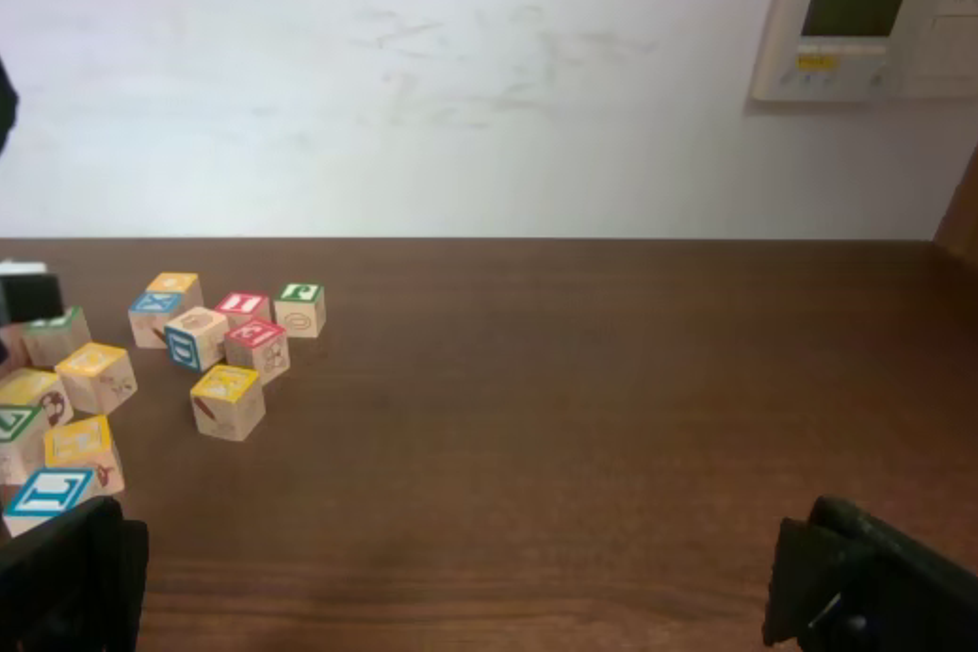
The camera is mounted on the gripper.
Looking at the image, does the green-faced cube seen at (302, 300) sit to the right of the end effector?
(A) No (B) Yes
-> A
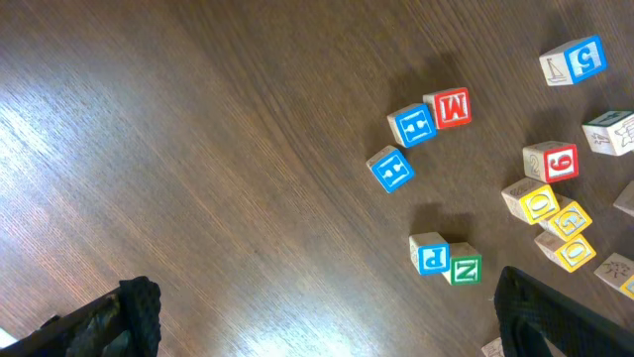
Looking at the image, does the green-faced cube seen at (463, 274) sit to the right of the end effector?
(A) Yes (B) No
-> A
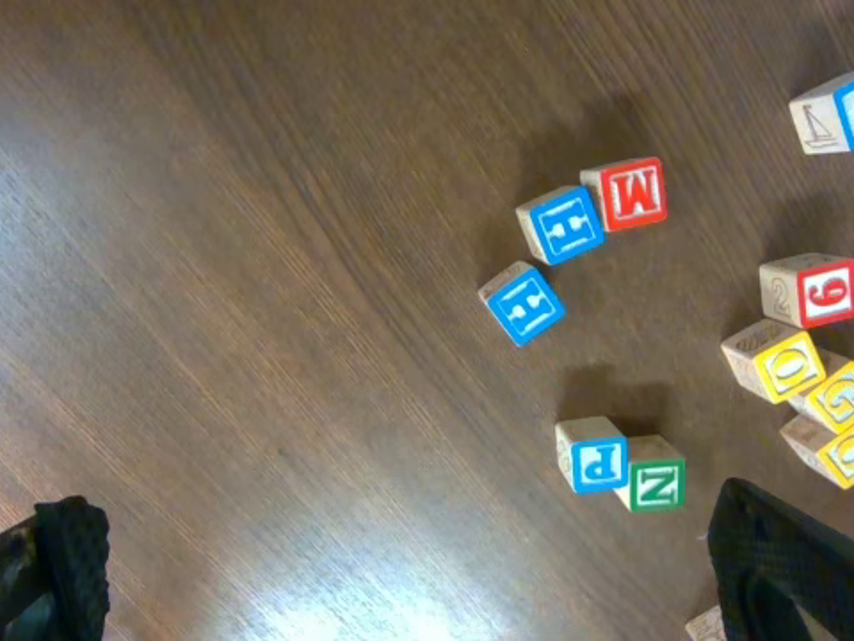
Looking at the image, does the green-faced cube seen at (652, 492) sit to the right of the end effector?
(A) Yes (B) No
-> A
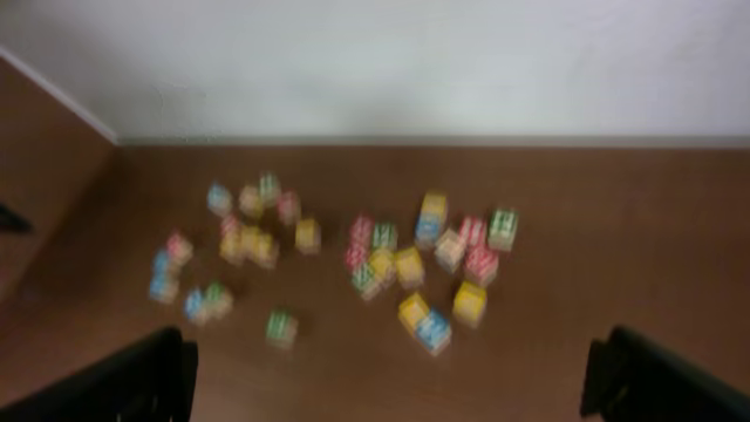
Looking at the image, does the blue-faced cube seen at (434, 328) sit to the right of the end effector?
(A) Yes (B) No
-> A
